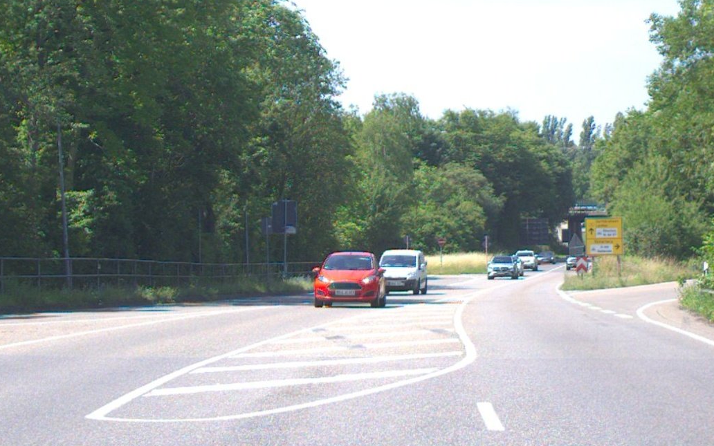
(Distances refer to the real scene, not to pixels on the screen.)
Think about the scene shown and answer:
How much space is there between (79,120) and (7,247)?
3.97 m

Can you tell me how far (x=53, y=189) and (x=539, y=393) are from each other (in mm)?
45568

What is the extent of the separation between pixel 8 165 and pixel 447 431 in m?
47.3

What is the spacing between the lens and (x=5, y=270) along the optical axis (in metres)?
63.7

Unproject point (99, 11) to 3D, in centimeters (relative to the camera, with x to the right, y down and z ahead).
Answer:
(-732, -598, 6745)

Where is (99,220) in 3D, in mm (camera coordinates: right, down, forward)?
(-8017, -86, 73938)

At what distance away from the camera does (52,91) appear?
64.8 meters

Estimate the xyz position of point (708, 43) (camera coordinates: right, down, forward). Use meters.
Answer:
(9.10, -4.63, 61.65)

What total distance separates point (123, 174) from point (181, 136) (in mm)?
2522

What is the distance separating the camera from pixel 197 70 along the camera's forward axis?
254 feet

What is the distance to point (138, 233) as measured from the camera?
77873mm

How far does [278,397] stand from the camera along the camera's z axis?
2150 centimetres

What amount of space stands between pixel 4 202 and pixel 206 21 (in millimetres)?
9296

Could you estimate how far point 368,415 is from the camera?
19.3 m

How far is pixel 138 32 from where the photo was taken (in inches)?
2688

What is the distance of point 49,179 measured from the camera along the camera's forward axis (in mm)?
65510

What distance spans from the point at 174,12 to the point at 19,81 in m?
8.06

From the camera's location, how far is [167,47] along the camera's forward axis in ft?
232
